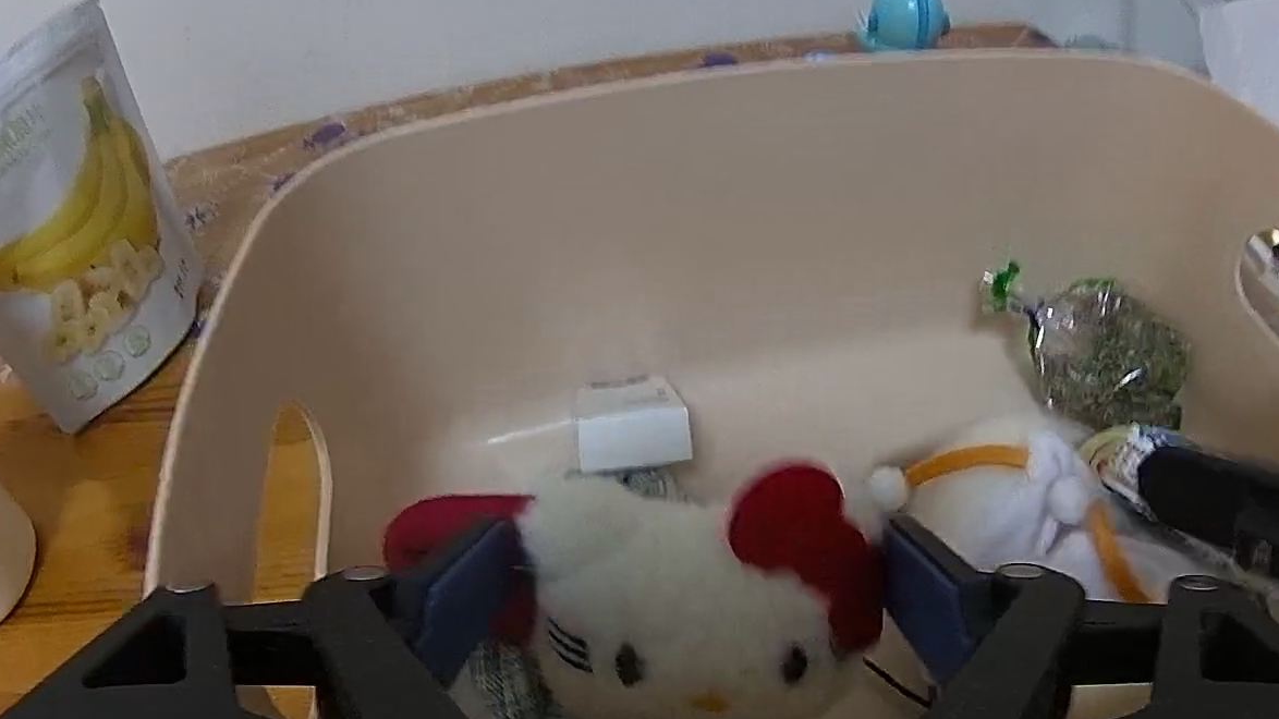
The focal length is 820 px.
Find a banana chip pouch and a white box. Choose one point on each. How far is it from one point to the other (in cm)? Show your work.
Banana chip pouch: at (67, 234), depth ≈ 25.4 cm
White box: at (633, 430), depth ≈ 21.7 cm
Gap in the image plane ≈ 24.5 cm
Depth gap = 25.4 - 21.7 = 3.7 cm
Total distance = sqrt(gap in the image plane^2 + depth gap^2) = sqrt(24.5^2 + 3.7^2) = 24.8 cm
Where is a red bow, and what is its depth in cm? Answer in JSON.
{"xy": [808, 543], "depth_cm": 12.9}
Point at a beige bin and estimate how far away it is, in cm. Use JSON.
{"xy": [807, 147], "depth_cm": 23.4}
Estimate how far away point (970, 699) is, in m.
0.07
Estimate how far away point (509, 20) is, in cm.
46.3
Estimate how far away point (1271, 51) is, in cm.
27.4
